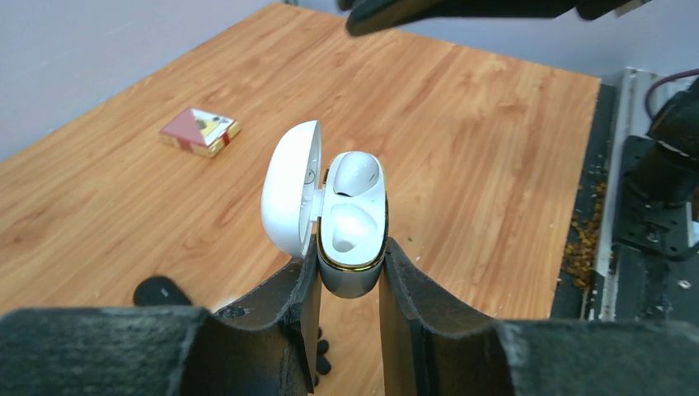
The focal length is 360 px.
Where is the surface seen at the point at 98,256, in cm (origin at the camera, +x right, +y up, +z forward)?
(-28.6, -6.2, 39.1)

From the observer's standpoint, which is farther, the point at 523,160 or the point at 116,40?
the point at 116,40

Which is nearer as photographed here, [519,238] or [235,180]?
[519,238]

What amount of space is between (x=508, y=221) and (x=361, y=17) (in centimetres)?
37.1

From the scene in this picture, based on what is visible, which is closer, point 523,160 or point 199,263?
point 199,263

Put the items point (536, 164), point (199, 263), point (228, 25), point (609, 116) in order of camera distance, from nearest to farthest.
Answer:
point (199, 263), point (536, 164), point (609, 116), point (228, 25)

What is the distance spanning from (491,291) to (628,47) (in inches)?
21.46

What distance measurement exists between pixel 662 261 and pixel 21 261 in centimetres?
69.6

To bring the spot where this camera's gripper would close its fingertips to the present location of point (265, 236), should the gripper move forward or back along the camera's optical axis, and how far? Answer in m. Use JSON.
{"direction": "forward", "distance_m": 0.256}

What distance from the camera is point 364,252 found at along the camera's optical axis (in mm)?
108

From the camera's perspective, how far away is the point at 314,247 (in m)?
0.12

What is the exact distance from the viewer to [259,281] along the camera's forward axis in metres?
0.37

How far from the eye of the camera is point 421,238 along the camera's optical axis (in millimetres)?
401

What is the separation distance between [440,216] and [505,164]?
5.20 inches

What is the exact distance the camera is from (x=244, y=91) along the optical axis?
59.2cm

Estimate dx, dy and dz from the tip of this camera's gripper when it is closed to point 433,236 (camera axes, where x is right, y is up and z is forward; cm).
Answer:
(8.9, -2.2, 25.4)

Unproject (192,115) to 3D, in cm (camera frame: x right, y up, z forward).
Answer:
(-23.9, 12.5, 51.8)

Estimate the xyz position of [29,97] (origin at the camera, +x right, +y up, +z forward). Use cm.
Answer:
(-45.8, 14.5, 49.4)

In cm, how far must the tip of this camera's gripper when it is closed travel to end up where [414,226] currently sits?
27.2

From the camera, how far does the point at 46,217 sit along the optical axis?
427mm

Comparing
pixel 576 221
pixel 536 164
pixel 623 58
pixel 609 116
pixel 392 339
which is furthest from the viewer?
pixel 623 58

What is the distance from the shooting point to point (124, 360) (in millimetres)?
32

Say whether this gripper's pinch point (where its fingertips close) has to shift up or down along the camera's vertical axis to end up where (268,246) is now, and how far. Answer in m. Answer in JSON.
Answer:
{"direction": "down", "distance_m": 0.033}

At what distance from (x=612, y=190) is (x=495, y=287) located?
222 millimetres

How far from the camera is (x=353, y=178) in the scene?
0.403ft

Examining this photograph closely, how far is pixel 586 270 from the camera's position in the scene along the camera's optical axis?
15.33 inches

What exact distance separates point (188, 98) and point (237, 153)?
0.571 ft
